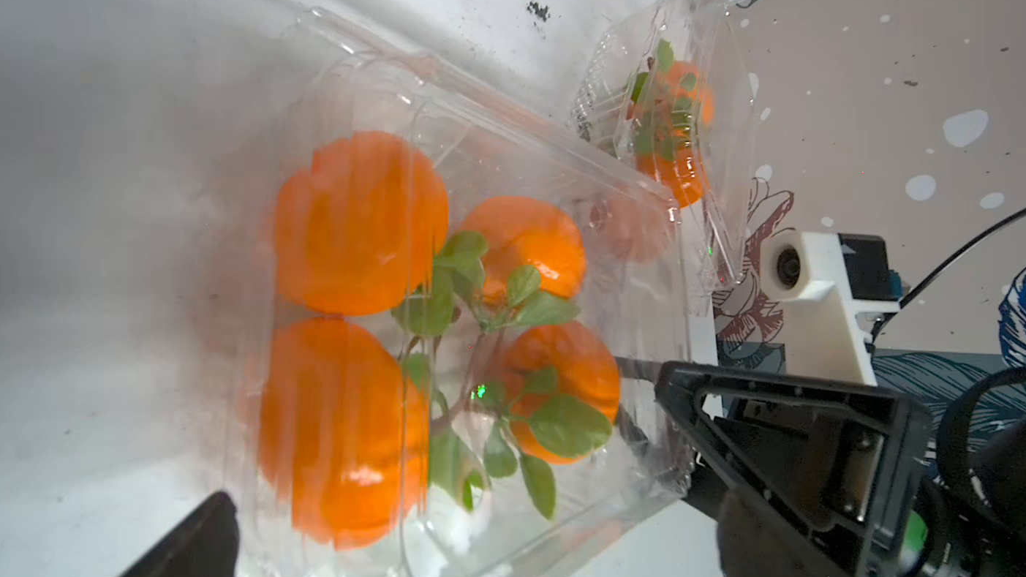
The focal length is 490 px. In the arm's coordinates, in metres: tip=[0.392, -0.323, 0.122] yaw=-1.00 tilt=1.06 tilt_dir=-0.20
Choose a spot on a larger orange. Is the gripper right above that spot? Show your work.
Larger orange: pixel (344, 416)
Going straight down, the gripper lands at: (317, 467)
Offset right in the picture ~ 0.005 m
Offset up in the picture ~ 0.011 m
Picture right, in the arm's axes = (cos(yaw), sin(yaw)) = (cos(-1.00), sin(-1.00)) = (0.540, -0.841)
Picture up, in the arm's axes = (-sin(yaw), cos(yaw)) = (0.841, 0.540)
Move = offset right * picture right + offset up * picture up = 0.005 * (0.540, -0.841) + 0.011 * (0.841, 0.540) = (0.012, 0.002) m
Target = tip + move = (0.392, -0.323) + (0.012, 0.002) = (0.404, -0.321) m
Distance to move = sqrt(0.012**2 + 0.002**2) = 0.012 m
Lined up (within 0.02 m)? 0.012 < 0.02, so yes
